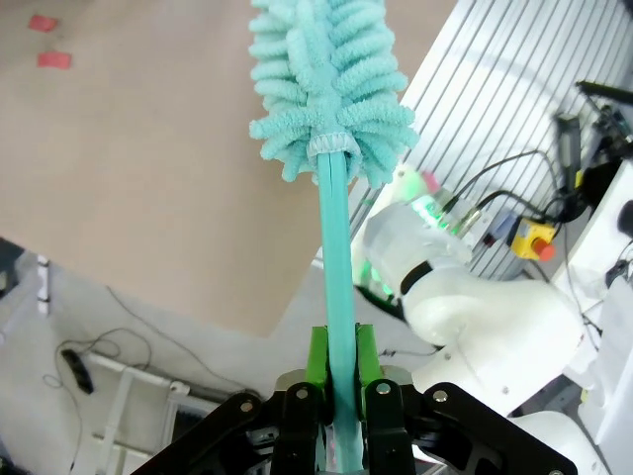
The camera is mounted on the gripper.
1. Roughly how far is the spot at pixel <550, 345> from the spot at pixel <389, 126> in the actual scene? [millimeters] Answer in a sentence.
Taking depth into account, the spot at pixel <550, 345> and the spot at pixel <389, 126> are 313 millimeters apart.
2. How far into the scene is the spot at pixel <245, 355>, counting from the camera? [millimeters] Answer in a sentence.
The camera sees the spot at pixel <245, 355> at a depth of 1720 millimeters.
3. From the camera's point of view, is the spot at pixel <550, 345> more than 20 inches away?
nope
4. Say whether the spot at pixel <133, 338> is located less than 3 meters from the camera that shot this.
yep
